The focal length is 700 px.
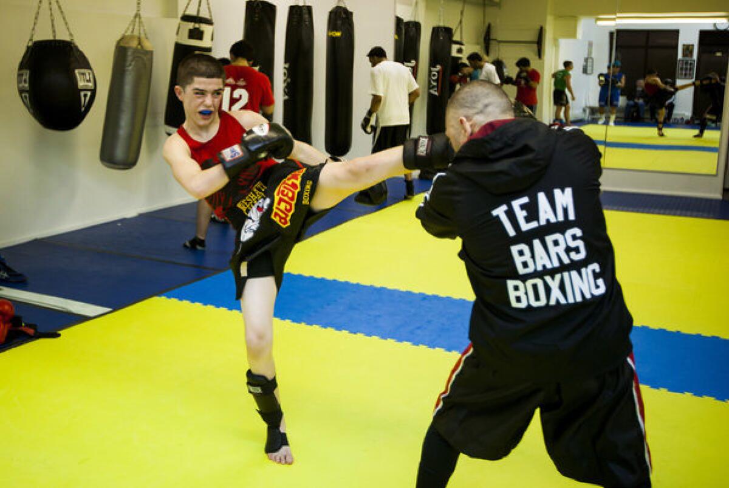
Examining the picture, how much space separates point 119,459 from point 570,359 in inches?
64.8

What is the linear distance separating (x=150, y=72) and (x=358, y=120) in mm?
3376

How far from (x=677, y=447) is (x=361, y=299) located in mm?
1993

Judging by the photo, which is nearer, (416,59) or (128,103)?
(128,103)

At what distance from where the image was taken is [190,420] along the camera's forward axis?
271cm

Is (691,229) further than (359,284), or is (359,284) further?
(691,229)

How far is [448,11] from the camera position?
8.77 meters

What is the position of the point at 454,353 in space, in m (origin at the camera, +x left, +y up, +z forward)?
(-0.43, -0.52, 3.35)

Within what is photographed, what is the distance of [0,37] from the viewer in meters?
4.83

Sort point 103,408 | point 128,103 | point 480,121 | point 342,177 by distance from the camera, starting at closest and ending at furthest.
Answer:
point 480,121
point 342,177
point 103,408
point 128,103

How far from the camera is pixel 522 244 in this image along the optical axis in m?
1.53

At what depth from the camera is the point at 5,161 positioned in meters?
5.00

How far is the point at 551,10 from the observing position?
8312 mm

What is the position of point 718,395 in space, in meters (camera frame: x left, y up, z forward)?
(-1.50, -0.64, 2.95)

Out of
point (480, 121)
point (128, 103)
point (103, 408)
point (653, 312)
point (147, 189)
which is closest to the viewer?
point (480, 121)

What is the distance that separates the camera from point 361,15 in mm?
8094

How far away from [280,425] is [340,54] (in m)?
5.02

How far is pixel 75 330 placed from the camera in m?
3.58

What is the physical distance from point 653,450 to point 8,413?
2.44 meters

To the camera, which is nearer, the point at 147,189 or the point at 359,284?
the point at 359,284

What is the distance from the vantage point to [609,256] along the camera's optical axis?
159cm

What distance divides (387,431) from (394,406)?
200 millimetres

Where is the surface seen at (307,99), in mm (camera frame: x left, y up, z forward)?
(558, 1419, 6859)
